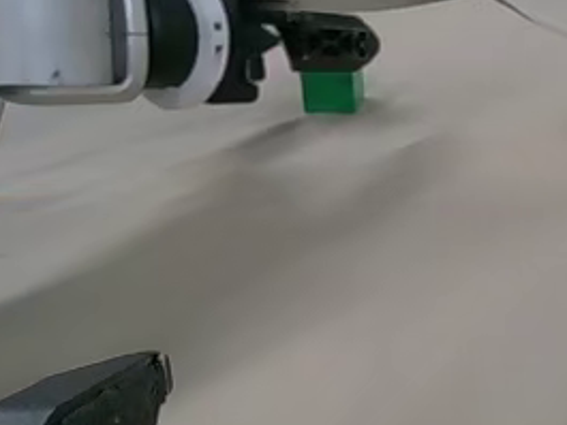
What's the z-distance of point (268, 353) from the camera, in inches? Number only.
11.1
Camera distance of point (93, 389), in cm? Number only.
8.5
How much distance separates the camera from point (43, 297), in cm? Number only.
33.8
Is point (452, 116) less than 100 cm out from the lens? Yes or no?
yes
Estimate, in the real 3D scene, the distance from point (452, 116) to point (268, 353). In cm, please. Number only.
24.7
